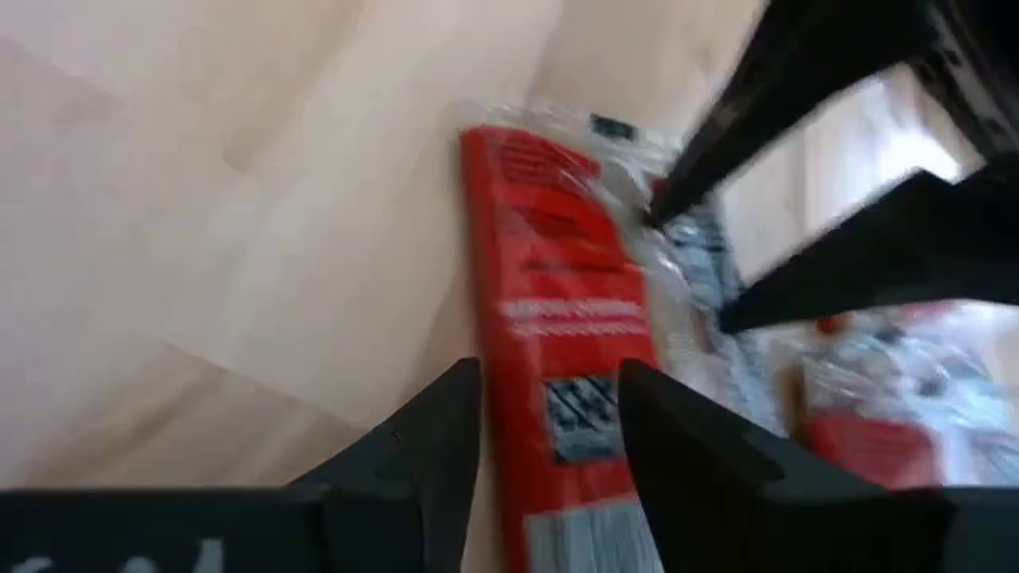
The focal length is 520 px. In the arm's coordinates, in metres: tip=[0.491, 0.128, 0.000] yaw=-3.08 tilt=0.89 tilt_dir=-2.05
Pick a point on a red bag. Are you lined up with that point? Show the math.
Red bag: pixel (548, 303)
Spot straight below the gripper: (555, 377)
Error right in the picture ≈ -0.002 m
Error up in the picture ≈ 0.015 m
Picture right, in the arm's axes = (cos(yaw), sin(yaw)) = (cos(-3.08), sin(-3.08)) = (-0.998, -0.062)
Picture up, in the arm's axes = (-sin(yaw), cos(yaw)) = (0.062, -0.998)
Move = error right × picture right + error up × picture up = -0.002 × (-0.998, -0.062) + 0.015 × (0.062, -0.998) = (0.003, -0.015) m
Target = tip + move = (0.491, 0.128) + (0.003, -0.015) = (0.494, 0.113) m
Distance to move = √(0.003² + (-0.015)²) = 0.015 m
Lined up (within 0.02 m)? 0.015 < 0.02, so yes
